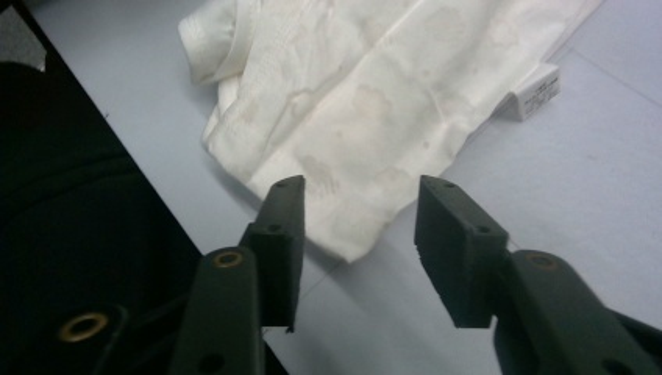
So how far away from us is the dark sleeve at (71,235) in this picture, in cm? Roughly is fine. Looks like 19 cm.
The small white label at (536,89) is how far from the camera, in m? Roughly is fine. 0.15 m, roughly.
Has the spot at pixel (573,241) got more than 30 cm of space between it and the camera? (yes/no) no
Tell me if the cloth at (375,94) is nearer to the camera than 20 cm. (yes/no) yes
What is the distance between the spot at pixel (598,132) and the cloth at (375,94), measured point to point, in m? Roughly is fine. Estimated: 0.10 m.
